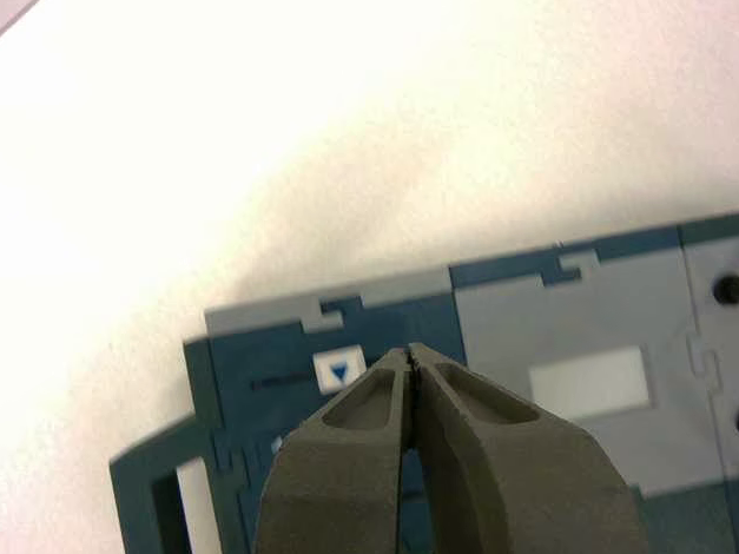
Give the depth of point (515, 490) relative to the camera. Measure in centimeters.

7.1 centimeters

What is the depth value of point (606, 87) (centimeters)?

29.8 centimeters

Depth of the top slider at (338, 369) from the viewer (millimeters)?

201 millimeters

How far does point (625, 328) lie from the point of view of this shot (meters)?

0.209 meters

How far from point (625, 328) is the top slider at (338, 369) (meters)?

0.119 meters

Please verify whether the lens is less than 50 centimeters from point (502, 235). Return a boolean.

true

